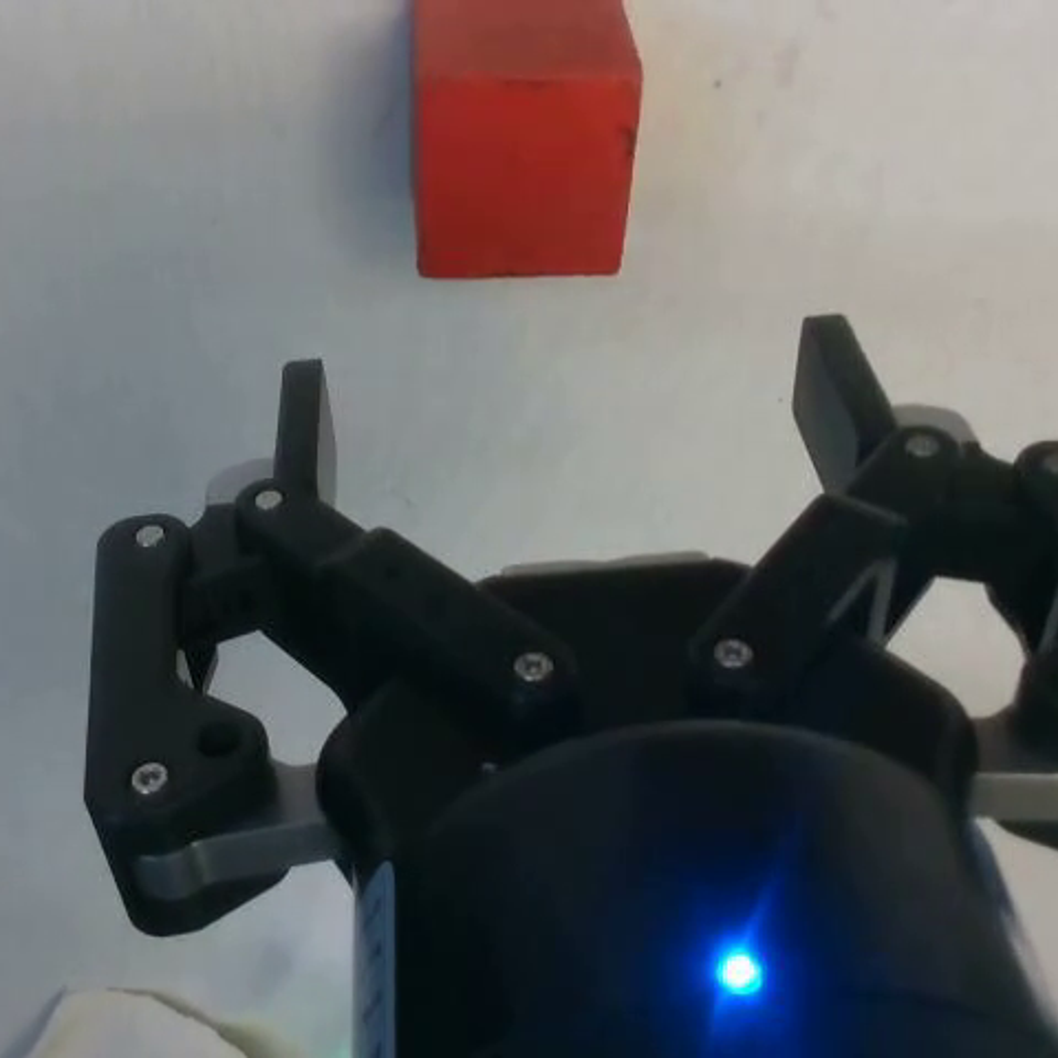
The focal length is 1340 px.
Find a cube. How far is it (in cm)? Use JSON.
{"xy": [525, 135], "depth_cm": 29.5}
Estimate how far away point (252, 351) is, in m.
0.393
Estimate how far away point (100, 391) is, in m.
0.401
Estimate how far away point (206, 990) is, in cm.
63.0
